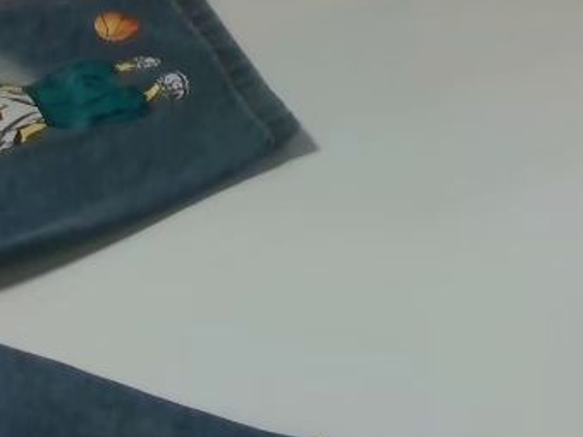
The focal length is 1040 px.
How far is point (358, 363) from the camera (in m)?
0.465
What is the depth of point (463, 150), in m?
0.561
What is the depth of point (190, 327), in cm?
47.6
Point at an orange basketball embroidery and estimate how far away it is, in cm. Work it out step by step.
Pixel: (114, 26)
Edges: (95, 26), (138, 26)
Apparent span = 138 - 95 = 43 px
Physical span: about 2.5 cm
Distance = focal length * physical span / apparent span = 1040 * 2.5 / 43 = 60.5 cm
